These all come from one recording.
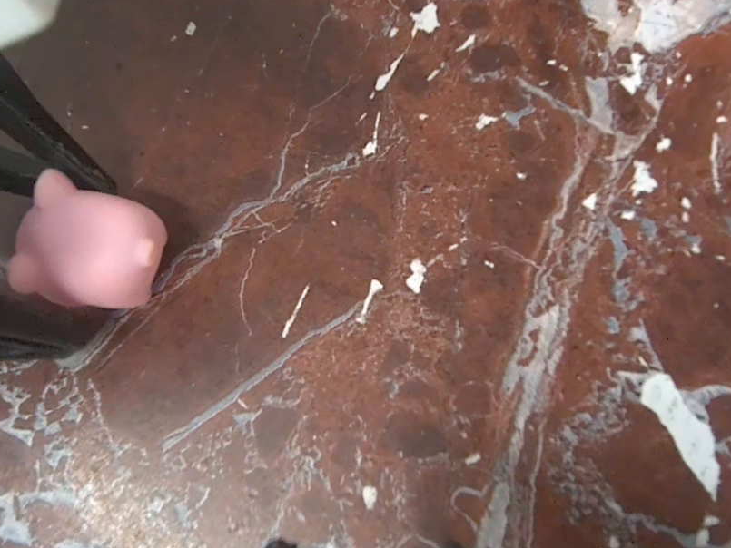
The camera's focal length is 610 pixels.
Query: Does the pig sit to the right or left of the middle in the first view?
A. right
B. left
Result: B.
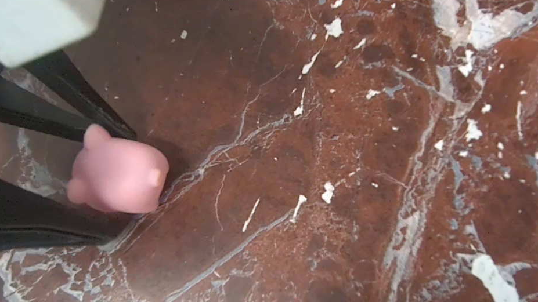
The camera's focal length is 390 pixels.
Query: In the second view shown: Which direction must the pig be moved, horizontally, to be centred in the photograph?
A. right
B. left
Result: A.
